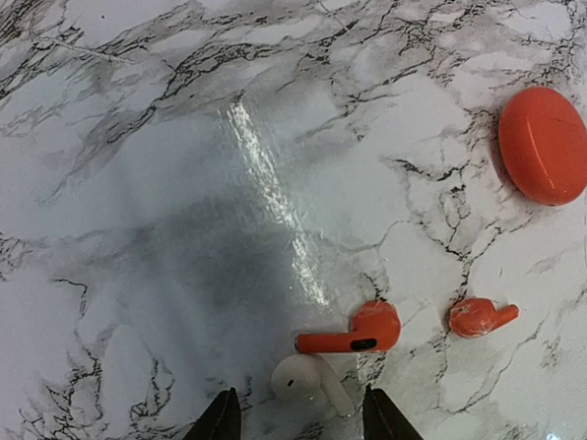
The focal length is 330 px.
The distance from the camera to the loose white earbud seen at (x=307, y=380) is 4 inches.
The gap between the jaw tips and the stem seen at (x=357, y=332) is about 1 inch.
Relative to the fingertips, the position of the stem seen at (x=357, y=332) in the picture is higher.
